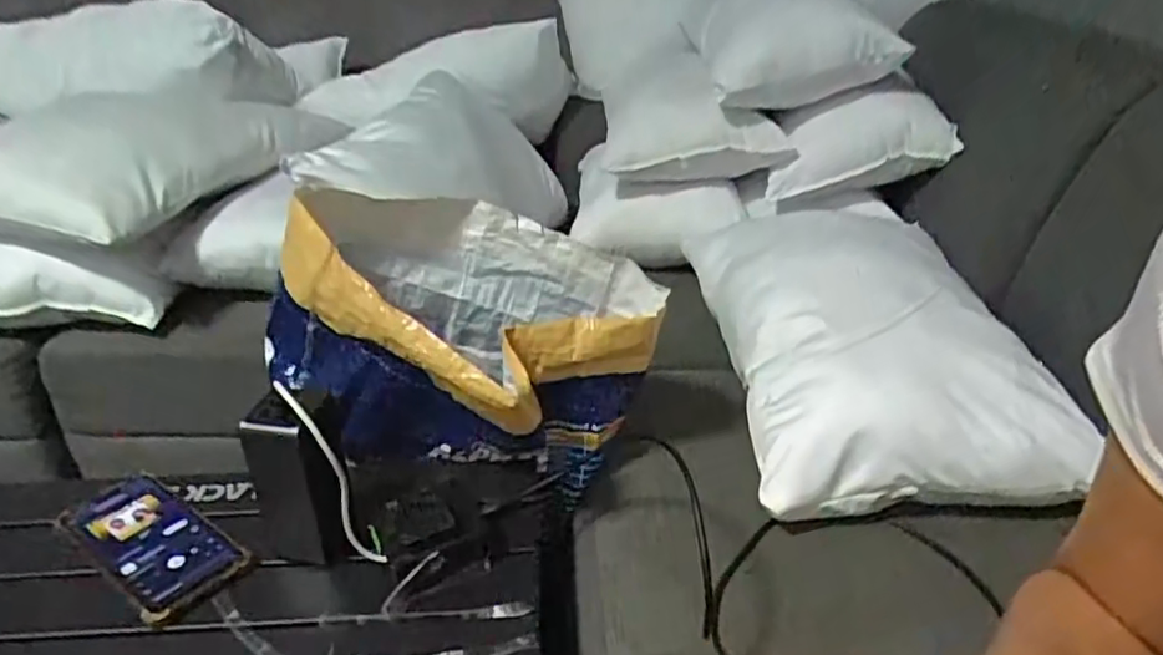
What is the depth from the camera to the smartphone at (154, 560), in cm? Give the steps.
Edge pixels: (106, 487), (207, 597)
Physical size parallel to the image plane: about 11.7 cm
Size in pixels = sqrt((207 - 106)^2 + (597 - 487)^2) = 149 px
Focal length: about 770 px
Distance = focal length * physical size / size in pixels = 770 * 11.7 / 149 = 60.5 cm
